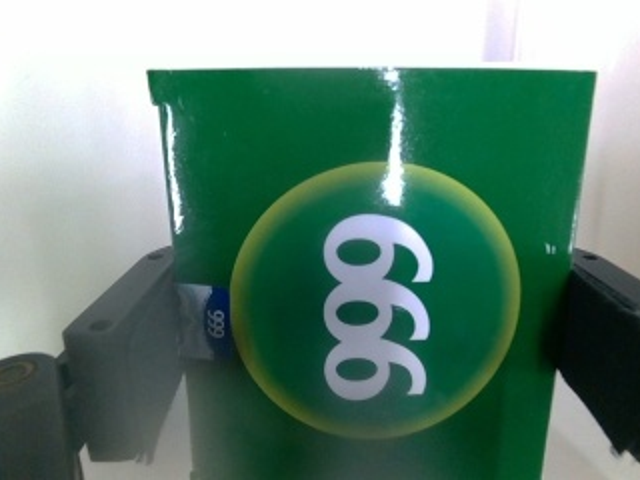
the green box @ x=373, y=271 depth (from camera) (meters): 0.08
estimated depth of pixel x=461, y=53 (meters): 0.19
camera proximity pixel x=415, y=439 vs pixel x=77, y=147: pixel x=415, y=439
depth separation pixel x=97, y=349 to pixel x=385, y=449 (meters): 0.02
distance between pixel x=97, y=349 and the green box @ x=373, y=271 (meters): 0.04
